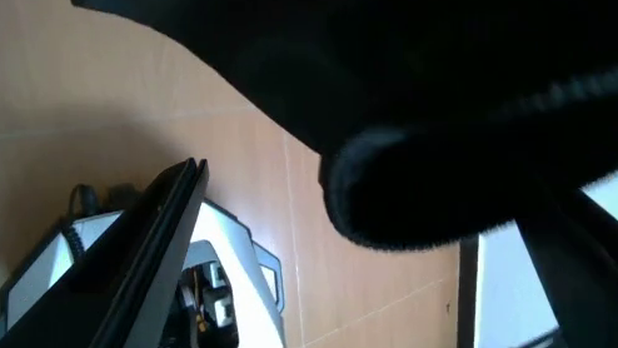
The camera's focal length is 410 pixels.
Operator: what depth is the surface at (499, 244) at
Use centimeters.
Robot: 168.1 centimeters
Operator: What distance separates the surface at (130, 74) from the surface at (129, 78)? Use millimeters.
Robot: 9 millimeters
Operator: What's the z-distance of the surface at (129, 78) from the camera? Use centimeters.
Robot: 100.0 centimeters
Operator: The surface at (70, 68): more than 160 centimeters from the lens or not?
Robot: nope
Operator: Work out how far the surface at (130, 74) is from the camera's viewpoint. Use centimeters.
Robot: 100.0 centimeters
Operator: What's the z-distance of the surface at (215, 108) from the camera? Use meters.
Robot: 1.123 meters
